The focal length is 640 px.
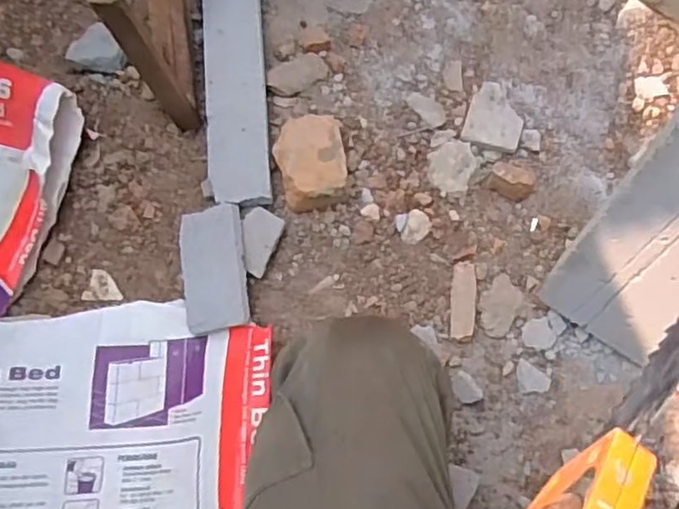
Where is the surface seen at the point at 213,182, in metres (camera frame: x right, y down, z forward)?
(-0.153, -0.087, 0.789)

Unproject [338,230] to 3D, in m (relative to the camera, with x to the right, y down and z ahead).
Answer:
(0.000, -0.029, 0.794)

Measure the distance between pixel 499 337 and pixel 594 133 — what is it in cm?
30.7

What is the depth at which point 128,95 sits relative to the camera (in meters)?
0.85

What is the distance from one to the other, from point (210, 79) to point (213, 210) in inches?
7.25

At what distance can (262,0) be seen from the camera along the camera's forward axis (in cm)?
88.8

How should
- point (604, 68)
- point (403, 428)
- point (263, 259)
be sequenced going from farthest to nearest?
point (604, 68)
point (263, 259)
point (403, 428)

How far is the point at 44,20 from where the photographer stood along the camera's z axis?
90.1 cm

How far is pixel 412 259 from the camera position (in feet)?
2.60

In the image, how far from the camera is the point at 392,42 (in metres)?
0.88

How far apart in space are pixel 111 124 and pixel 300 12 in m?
0.29

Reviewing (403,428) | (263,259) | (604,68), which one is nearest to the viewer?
(403,428)

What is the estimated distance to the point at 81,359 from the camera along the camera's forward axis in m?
0.74

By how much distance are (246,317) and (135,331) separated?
0.439 ft

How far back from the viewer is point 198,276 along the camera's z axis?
0.77 m

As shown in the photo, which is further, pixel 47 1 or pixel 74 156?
pixel 47 1

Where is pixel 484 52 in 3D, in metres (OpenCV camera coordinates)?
(0.198, -0.275, 0.866)

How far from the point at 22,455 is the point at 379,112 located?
1.890ft

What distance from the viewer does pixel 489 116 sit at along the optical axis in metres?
0.83

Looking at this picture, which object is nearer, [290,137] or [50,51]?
[290,137]

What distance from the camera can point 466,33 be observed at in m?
0.88

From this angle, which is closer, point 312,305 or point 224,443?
point 224,443

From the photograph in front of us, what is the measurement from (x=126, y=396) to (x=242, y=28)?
481 millimetres
